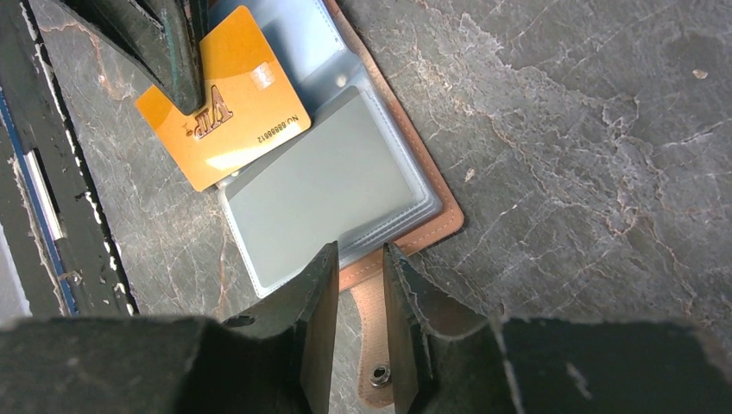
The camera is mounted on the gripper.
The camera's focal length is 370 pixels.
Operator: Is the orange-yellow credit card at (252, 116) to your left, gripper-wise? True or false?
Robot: True
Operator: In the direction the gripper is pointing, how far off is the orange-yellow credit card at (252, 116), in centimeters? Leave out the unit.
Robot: 5.4
